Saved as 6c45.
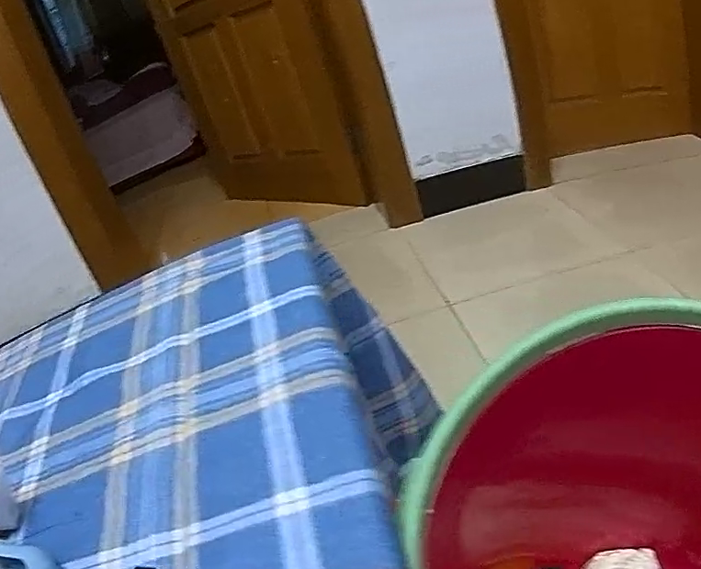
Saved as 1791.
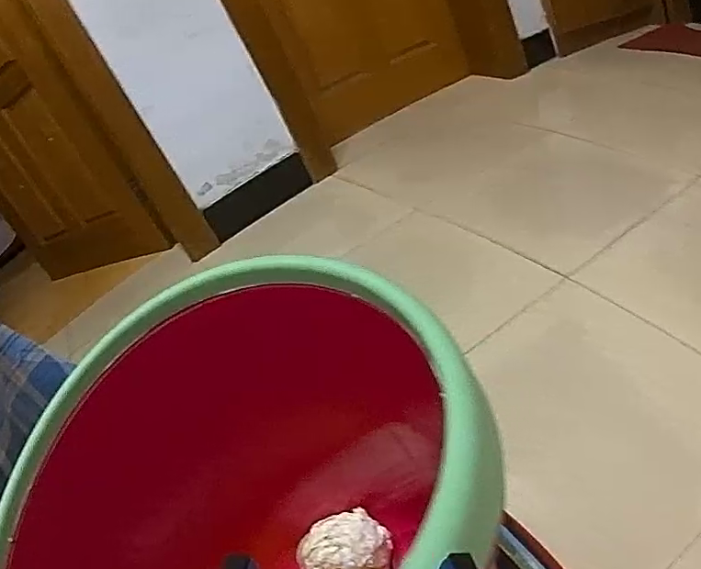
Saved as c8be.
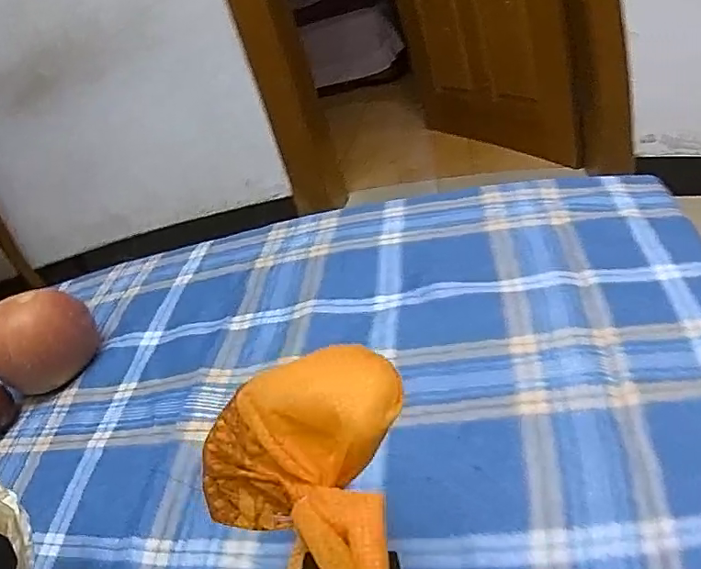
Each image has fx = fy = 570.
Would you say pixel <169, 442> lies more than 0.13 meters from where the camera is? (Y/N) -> Y
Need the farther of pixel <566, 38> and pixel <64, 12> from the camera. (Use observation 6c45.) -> pixel <64, 12>
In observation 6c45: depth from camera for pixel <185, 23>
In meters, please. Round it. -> 1.9 meters
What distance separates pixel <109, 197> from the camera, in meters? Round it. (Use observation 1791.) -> 1.8 meters
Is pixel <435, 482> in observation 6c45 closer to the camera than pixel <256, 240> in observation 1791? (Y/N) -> Y
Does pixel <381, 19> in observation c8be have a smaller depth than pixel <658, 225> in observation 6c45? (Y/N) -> N
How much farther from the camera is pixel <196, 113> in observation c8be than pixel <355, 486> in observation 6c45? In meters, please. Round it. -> 1.3 meters
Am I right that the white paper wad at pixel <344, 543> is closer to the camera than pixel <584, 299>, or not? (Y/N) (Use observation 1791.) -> Y
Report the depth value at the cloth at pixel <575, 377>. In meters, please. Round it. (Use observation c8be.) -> 0.2 meters
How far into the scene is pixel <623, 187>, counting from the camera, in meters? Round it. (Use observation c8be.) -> 0.4 meters
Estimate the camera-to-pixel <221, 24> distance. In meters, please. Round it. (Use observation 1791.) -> 1.5 meters
